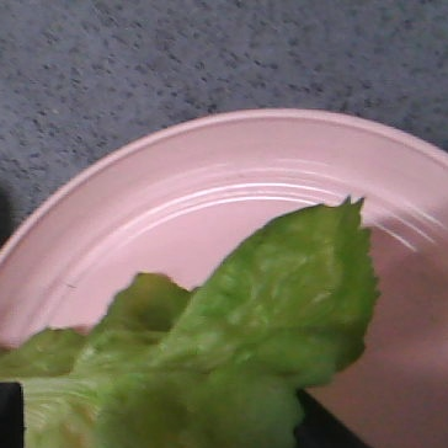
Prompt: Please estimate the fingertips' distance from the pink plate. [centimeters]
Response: approx. 10 cm

